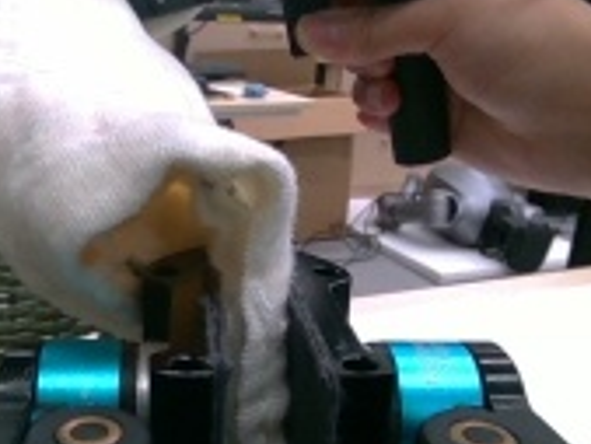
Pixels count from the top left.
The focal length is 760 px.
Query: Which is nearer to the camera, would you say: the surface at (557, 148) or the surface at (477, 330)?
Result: the surface at (557, 148)
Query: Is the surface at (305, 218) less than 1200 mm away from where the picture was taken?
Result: no
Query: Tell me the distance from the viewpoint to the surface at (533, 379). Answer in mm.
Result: 560 mm
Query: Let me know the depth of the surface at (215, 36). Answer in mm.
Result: 2739 mm
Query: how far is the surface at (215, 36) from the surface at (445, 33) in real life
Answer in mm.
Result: 2547 mm
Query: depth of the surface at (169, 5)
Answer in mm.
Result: 304 mm
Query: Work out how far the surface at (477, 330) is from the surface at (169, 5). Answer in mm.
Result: 416 mm
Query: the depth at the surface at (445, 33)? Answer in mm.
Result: 287 mm
